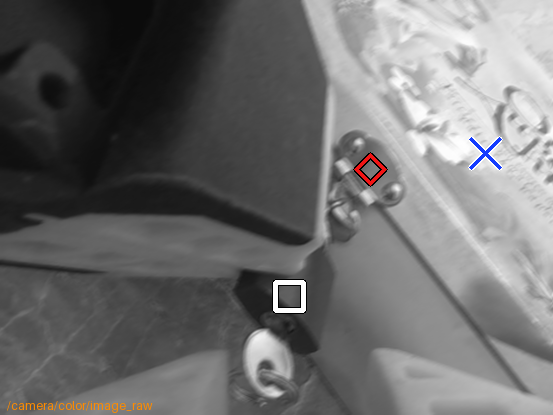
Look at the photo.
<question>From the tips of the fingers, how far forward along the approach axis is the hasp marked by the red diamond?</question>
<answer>Approximately 1.8 inches.</answer>
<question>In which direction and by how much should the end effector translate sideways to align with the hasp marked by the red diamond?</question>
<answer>Right: 0.7 inches.</answer>
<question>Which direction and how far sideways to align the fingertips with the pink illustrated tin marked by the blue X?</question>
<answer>Right: 2.3 inches.</answer>
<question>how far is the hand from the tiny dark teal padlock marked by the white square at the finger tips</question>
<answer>Approximately 0.7 inches.</answer>
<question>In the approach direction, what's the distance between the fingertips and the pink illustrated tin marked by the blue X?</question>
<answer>Approximately 2.8 inches.</answer>
